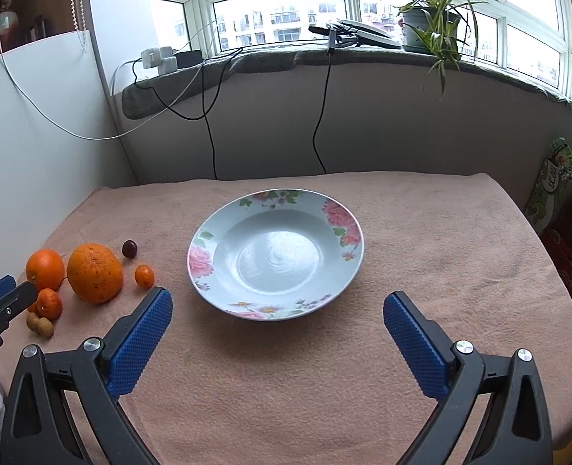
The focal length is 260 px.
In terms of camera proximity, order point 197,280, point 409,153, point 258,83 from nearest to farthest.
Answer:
point 197,280, point 258,83, point 409,153

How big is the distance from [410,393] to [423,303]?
0.089 meters

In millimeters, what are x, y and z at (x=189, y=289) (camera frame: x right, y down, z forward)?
(-103, 63, 256)

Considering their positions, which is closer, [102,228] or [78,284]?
[78,284]

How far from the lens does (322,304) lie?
7.65 inches

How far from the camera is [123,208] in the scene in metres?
0.395

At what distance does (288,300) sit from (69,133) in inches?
21.70

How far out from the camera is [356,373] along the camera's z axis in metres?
0.173

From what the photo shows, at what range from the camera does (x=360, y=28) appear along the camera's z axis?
626mm

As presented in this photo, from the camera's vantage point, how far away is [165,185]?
42.9 centimetres

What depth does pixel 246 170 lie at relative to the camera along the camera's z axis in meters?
0.550

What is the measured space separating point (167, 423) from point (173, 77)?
0.574m

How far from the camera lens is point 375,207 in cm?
32.5

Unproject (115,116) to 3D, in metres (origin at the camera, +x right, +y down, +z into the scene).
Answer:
(-0.430, -0.289, 0.490)

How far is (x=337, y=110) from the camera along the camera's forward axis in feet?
1.472

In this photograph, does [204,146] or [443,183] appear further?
[204,146]

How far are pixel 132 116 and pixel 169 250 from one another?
40.7 centimetres
